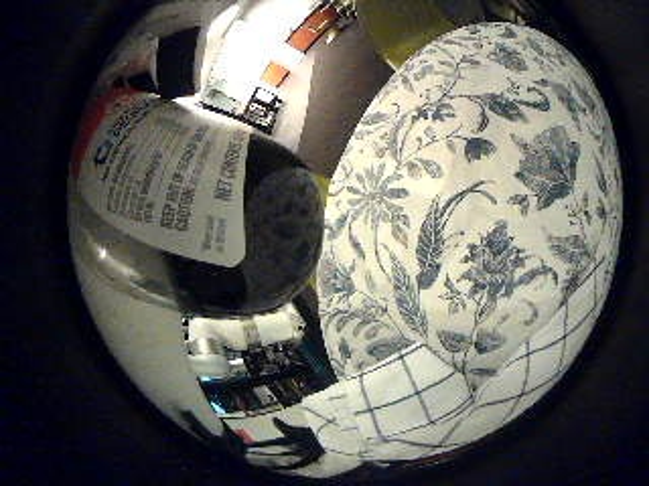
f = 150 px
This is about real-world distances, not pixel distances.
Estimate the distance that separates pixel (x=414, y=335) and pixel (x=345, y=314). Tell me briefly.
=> Around 4.5 inches, point to point.
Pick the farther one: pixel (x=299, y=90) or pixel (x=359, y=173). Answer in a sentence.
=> That would be pixel (x=299, y=90).
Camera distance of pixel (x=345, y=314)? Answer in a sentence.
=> Its depth is about 8.4 inches.
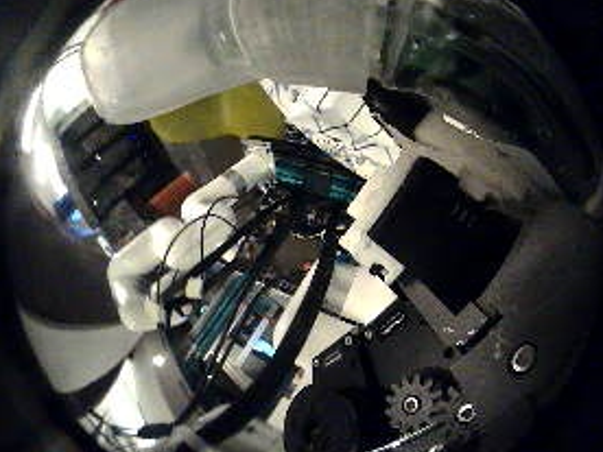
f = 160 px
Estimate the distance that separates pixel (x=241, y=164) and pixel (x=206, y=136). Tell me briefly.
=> Around 19.8 inches, point to point.
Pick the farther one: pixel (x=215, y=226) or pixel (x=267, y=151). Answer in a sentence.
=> That would be pixel (x=267, y=151).
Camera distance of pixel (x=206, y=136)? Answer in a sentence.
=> Its depth is about 30.0 inches.
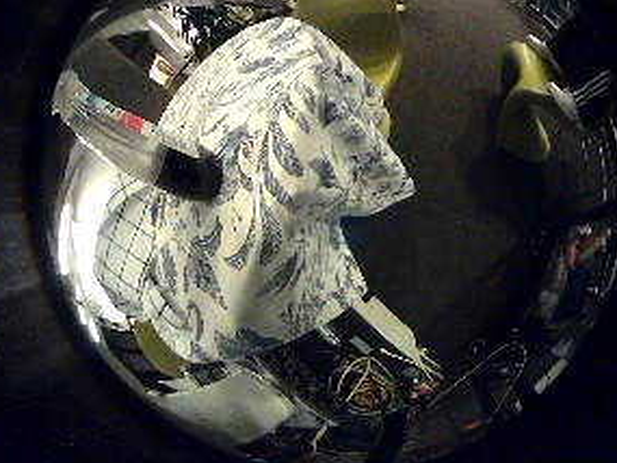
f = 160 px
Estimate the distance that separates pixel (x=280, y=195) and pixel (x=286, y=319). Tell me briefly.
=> Around 6.4 inches, point to point.
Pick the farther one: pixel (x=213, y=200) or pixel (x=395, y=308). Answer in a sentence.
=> That would be pixel (x=395, y=308).
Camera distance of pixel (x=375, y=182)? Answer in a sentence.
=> Its depth is about 12.7 inches.
